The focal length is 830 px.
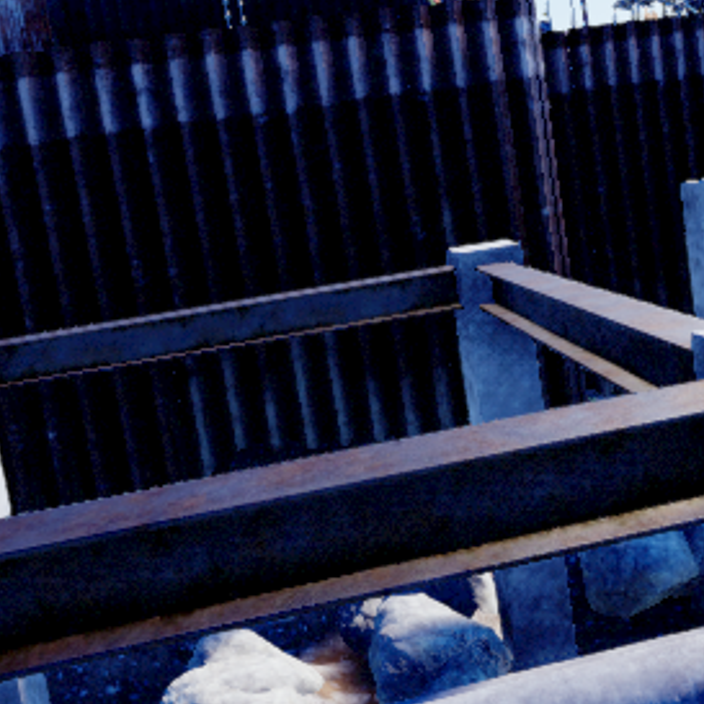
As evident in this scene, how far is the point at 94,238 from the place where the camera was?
1168cm

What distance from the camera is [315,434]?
1250 cm

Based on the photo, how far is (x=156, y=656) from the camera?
33.3ft

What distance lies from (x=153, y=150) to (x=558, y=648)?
8.09m

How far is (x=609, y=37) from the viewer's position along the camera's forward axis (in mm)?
15558

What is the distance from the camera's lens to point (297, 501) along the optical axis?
9.08 feet

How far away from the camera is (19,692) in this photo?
7.86m

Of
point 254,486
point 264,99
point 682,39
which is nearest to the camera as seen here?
point 254,486

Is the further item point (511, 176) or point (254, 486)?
point (511, 176)

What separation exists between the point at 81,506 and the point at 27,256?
9.74 meters

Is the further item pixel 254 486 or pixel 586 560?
pixel 586 560

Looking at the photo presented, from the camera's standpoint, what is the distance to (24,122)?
37.2ft

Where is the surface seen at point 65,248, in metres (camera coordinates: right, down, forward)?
(-3.92, -1.51, 11.76)

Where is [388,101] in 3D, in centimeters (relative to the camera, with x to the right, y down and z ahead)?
(56, -368, 1164)

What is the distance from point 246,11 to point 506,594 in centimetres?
1027

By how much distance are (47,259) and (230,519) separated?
32.6ft

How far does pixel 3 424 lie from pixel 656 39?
13.6 meters

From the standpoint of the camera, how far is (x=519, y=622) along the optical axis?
26.7ft

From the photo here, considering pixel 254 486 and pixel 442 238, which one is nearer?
pixel 254 486

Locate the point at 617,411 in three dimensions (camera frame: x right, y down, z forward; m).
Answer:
(0.93, 0.19, 2.82)

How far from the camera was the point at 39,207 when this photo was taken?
1158cm

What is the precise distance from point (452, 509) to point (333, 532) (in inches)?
15.7

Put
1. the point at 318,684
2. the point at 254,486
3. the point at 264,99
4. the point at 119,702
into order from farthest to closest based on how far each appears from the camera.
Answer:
1. the point at 264,99
2. the point at 119,702
3. the point at 318,684
4. the point at 254,486
